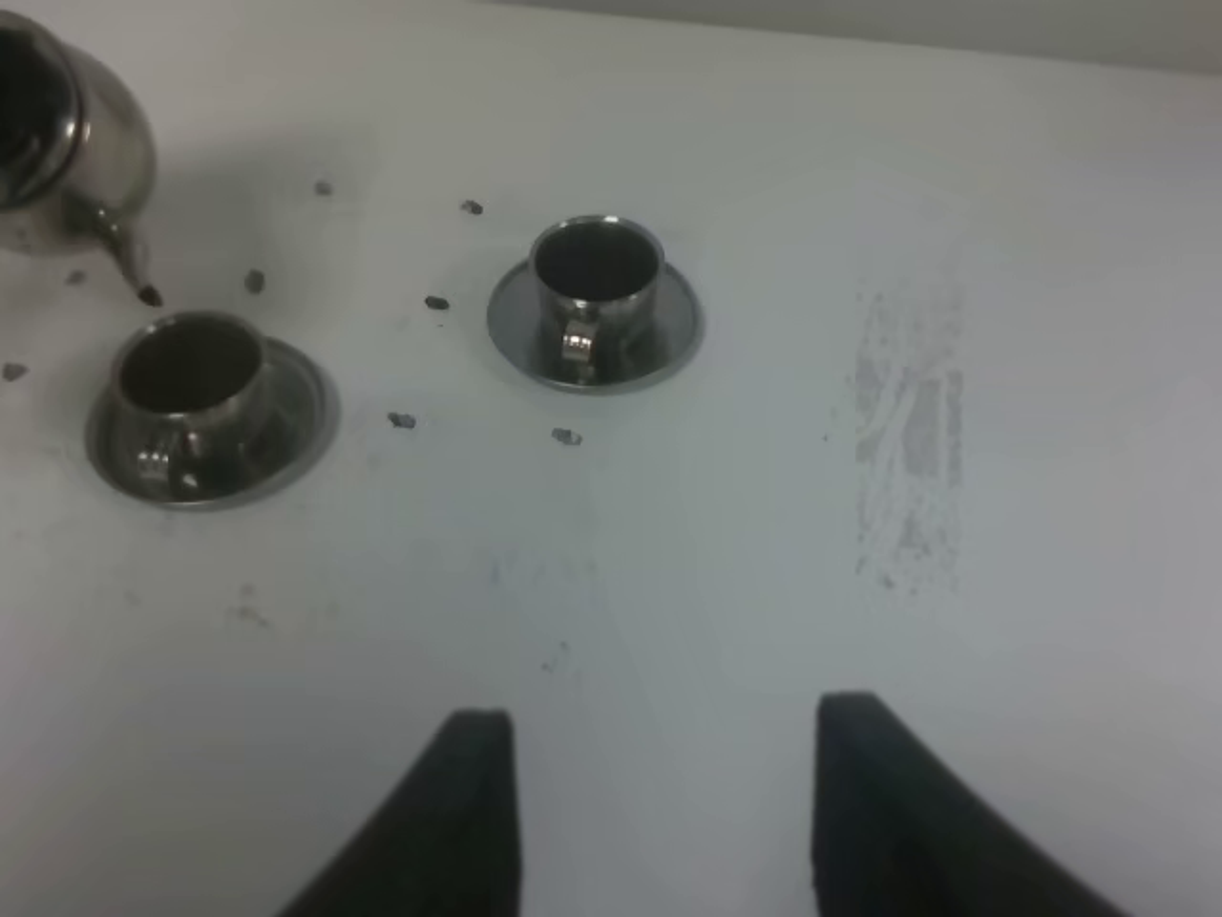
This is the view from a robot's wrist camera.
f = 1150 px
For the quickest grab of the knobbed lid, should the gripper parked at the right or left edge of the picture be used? left
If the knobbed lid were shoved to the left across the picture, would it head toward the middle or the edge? the edge
